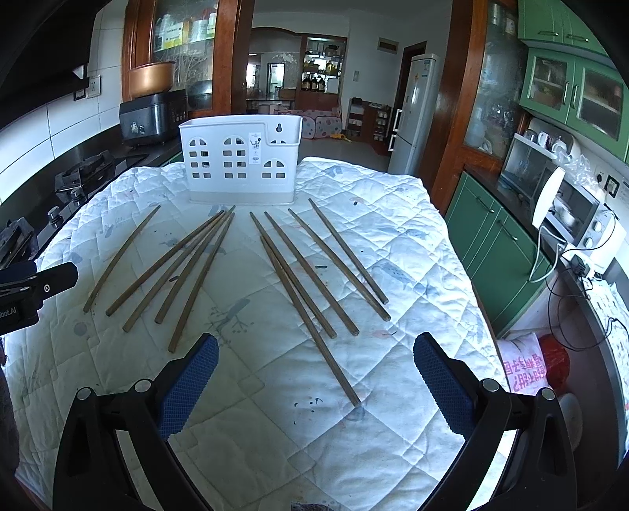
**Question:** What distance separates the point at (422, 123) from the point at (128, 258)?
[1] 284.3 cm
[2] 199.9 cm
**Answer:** [2] 199.9 cm

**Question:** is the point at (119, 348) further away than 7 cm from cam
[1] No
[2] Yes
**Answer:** [2] Yes

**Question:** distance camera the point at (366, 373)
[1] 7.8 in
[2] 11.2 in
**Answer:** [1] 7.8 in

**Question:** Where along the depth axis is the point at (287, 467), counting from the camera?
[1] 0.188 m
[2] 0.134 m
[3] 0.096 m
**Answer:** [2] 0.134 m

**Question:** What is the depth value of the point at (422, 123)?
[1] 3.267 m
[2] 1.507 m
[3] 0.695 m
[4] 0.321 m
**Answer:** [2] 1.507 m

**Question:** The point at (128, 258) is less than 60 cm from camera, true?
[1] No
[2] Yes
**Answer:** [2] Yes

